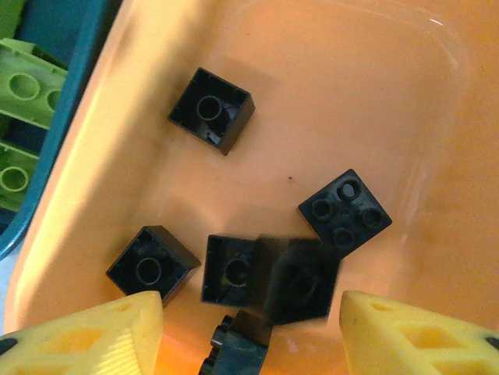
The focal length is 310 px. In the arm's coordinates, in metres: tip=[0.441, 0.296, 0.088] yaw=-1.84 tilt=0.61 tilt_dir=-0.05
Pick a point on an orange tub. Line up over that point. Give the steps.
Orange tub: pixel (374, 94)
Where the gripper would land: (261, 291)
Error right in the image ≈ 0.057 m
Error up in the image ≈ 0.097 m
Image right, in the arm's axes = (cos(yaw), sin(yaw)) = (cos(-1.84), sin(-1.84)) = (-0.266, -0.964)
Image up, in the arm's axes = (-sin(yaw), cos(yaw)) = (0.964, -0.266)
Move = error right × image right + error up × image up = 0.057 × (-0.266, -0.964) + 0.097 × (0.964, -0.266) = (0.078, -0.081) m
New position = tip + move = (0.441, 0.296) + (0.078, -0.081) = (0.519, 0.215) m
Length of the move = √(0.078² + (-0.081)²) = 0.112 m
Already lined up (within 0.02 m)? 0.112 ≥ 0.02, so no
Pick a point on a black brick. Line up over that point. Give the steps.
Black brick: pixel (303, 280)
Where the gripper would land: (261, 291)
Error right in the image ≈ 0.016 m
Error up in the image ≈ 0.005 m
Image right, in the arm's axes = (cos(yaw), sin(yaw)) = (cos(-1.84), sin(-1.84)) = (-0.266, -0.964)
Image up, in the arm's axes = (-sin(yaw), cos(yaw)) = (0.964, -0.266)
Move = error right × image right + error up × image up = 0.016 × (-0.266, -0.964) + 0.005 × (0.964, -0.266) = (0.001, -0.017) m
New position = tip + move = (0.441, 0.296) + (0.001, -0.017) = (0.442, 0.279) m
Length of the move = √(0.001² + (-0.017)²) = 0.017 m
Already lined up (within 0.02 m)? 0.017 < 0.02, so yes
